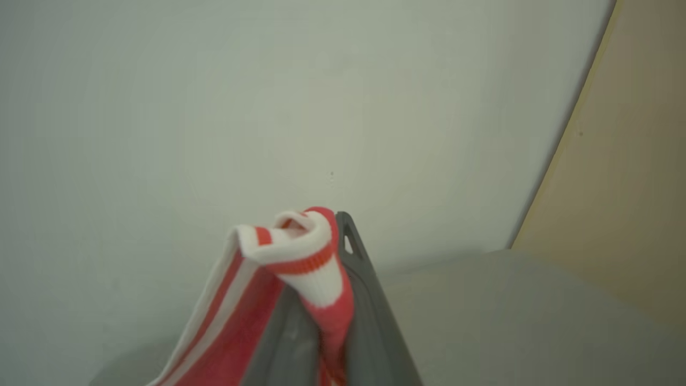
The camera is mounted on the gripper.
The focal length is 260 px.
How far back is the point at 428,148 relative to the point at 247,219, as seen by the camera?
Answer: 9.1cm
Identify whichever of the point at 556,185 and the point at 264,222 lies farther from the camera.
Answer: the point at 556,185
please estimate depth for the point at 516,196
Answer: 77.0cm
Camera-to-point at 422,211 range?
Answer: 62.9cm
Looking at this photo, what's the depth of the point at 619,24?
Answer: 53.4cm
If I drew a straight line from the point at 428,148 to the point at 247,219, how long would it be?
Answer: 39.1cm
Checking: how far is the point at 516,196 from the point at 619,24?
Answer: 45.3cm
